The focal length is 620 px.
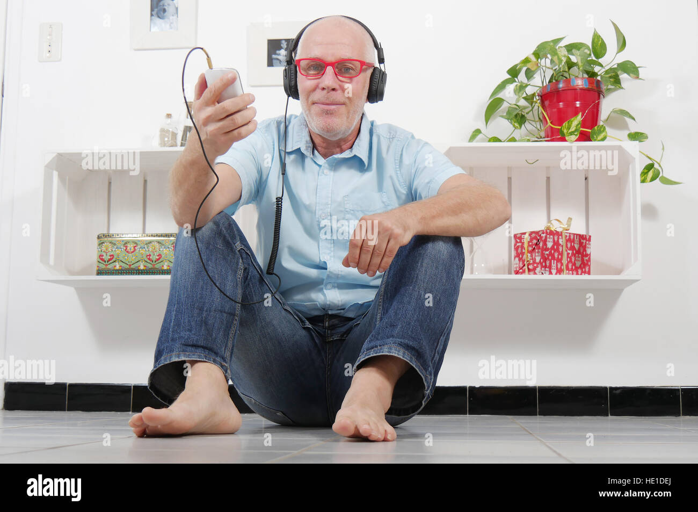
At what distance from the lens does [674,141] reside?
6.24ft

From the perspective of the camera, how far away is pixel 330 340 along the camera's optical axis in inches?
43.9

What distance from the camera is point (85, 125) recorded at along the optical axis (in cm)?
204

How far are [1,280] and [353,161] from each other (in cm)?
140

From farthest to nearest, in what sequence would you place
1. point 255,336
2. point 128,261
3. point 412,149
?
point 128,261
point 412,149
point 255,336

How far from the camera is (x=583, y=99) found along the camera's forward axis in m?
1.75

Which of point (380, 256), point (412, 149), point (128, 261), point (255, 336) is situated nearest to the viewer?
point (380, 256)

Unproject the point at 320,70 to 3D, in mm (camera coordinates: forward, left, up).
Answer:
(1260, 58, 375)

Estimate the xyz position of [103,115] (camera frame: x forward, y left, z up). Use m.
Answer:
(2.04, 0.80, 0.46)

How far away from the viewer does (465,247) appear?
1896 mm

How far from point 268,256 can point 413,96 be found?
969mm

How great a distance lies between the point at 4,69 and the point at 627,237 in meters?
2.05

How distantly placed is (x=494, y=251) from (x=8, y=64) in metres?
1.72

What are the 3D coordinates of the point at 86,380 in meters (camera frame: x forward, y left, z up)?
(1.95, 0.82, -0.39)

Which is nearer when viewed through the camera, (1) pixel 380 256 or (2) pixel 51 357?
(1) pixel 380 256

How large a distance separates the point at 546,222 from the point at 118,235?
1.30 metres

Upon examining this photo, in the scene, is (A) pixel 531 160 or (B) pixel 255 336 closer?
(B) pixel 255 336

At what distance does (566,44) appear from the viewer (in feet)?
6.04

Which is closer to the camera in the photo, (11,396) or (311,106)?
(311,106)

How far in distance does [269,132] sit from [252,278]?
1.27ft

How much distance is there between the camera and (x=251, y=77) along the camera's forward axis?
1987 mm

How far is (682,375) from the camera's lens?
183 centimetres

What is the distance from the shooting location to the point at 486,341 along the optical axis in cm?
187
